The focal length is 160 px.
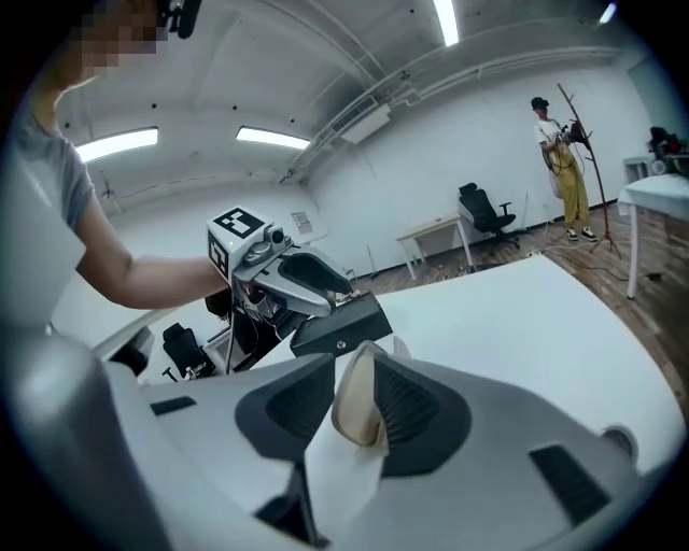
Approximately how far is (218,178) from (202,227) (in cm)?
94.6

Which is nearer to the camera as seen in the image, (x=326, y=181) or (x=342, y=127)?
(x=342, y=127)

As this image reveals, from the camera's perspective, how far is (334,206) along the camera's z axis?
4127 millimetres

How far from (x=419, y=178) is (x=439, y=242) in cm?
138.6

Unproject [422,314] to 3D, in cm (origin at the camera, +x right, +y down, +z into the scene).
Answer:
(20.0, 11.7, 41.8)

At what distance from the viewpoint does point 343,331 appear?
1.235 ft

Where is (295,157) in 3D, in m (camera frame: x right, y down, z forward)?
(-1.161, -2.451, 2.955)

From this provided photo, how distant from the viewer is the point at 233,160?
2.253 meters

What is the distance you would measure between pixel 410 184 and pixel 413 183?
0.225 ft

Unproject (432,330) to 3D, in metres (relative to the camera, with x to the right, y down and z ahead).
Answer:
(0.192, 0.137, 0.343)

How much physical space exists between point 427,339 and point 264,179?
13.820ft

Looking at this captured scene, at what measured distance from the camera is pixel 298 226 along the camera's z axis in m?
3.887

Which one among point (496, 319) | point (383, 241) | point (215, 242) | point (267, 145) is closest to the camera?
point (215, 242)

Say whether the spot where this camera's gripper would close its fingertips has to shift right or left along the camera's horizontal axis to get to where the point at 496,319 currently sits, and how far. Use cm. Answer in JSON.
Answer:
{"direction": "right", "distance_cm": 32.2}

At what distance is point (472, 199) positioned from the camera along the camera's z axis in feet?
7.466

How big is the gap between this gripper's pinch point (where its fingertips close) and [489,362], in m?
0.281

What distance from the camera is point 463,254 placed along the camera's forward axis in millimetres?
2687

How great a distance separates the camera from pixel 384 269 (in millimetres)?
4134

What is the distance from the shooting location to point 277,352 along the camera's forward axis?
555mm

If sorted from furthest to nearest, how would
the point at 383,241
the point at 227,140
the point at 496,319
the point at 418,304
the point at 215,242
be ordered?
1. the point at 383,241
2. the point at 227,140
3. the point at 418,304
4. the point at 496,319
5. the point at 215,242

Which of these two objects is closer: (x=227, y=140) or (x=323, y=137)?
(x=227, y=140)

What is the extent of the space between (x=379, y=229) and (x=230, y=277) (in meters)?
3.799

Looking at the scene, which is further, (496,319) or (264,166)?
(264,166)

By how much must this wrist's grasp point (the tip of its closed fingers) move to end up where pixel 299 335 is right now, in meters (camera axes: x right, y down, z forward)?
(-0.136, 0.128, 0.331)

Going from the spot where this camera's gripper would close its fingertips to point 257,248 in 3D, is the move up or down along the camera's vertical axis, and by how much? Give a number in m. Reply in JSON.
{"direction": "up", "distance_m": 0.084}

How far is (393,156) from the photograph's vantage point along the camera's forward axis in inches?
112.43

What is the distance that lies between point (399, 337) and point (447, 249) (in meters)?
3.428
